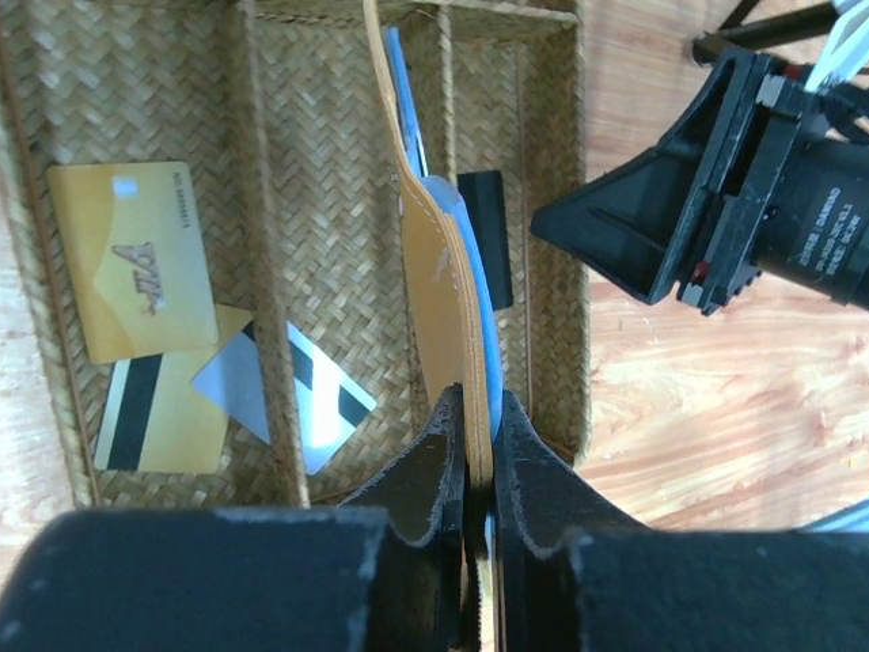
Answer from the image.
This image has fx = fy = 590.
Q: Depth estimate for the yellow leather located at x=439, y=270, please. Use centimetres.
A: Close to 12.8 cm.
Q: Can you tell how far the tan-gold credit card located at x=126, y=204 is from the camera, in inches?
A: About 10.1 in.
